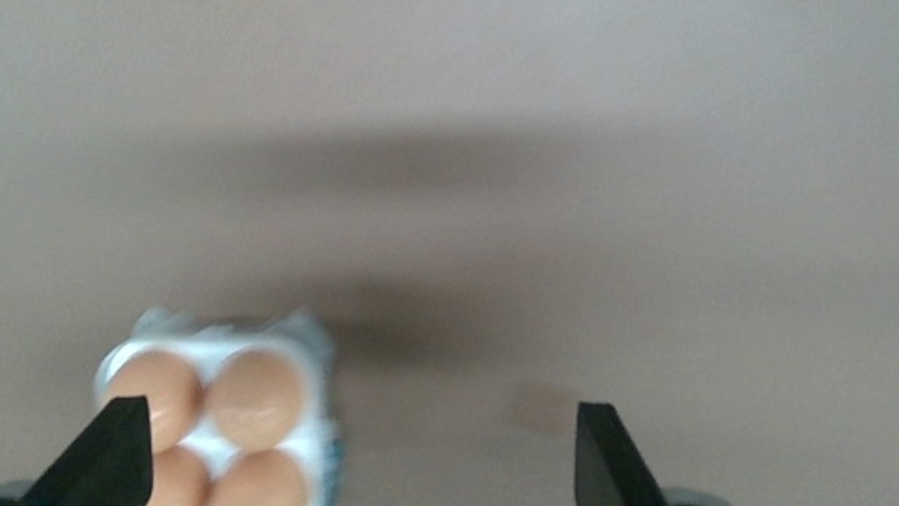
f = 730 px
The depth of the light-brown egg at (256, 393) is 304 mm.
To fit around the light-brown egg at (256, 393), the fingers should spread 39 mm.
